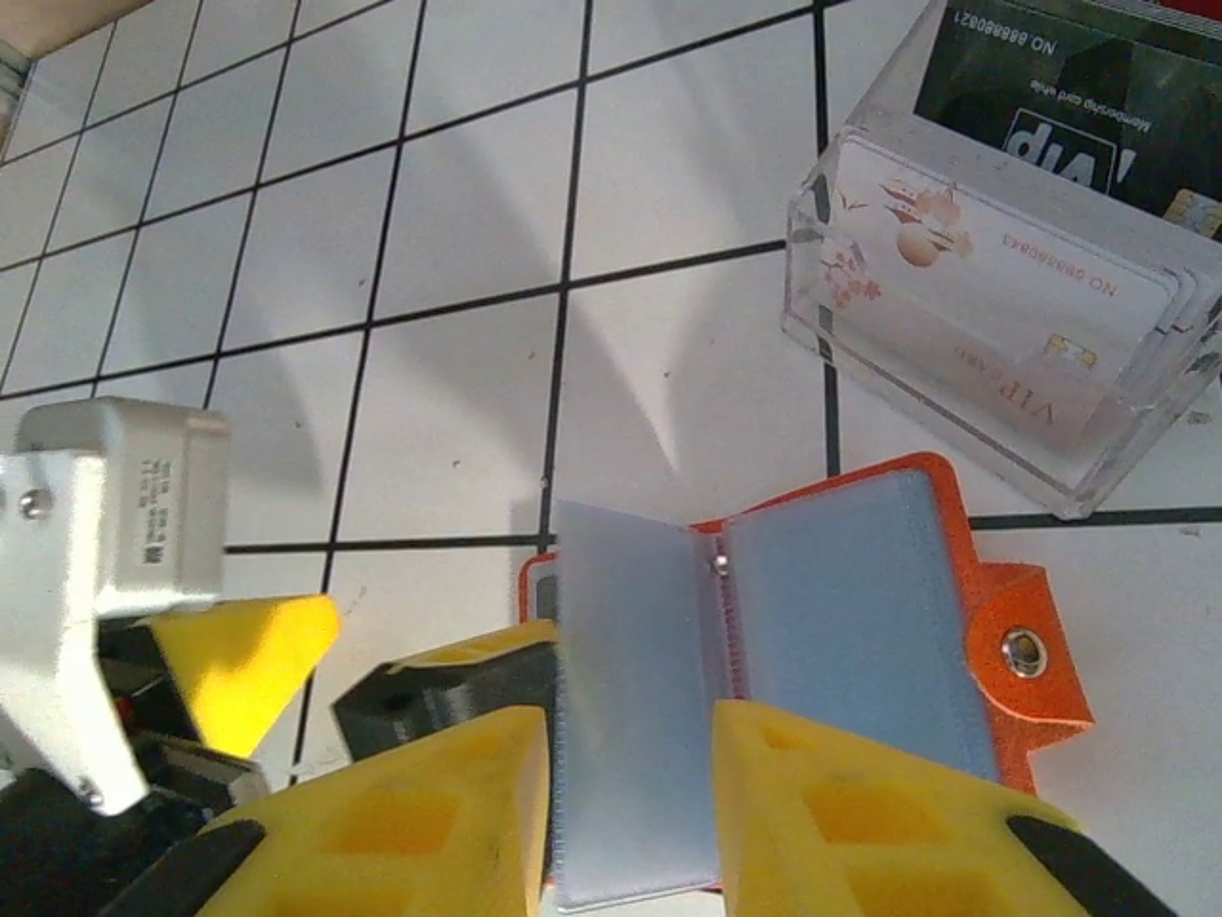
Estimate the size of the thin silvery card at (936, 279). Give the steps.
Physical size: about 8.4 cm
Edges: (830, 231), (1127, 366)
Size in the image = sqrt((1127 - 830)^2 + (366 - 231)^2) = 326 px
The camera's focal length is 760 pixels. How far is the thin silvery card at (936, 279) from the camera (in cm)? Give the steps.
Depth = focal length * physical size / size in the image = 760 * 8.4 / 326 = 19.6 cm
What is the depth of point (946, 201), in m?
0.181
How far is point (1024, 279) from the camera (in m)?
0.175
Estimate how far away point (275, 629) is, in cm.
24.6
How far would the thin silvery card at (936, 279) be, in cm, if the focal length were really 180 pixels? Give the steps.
Depth = focal length * physical size / size in the image = 180 * 8.4 / 326 = 4.6 cm
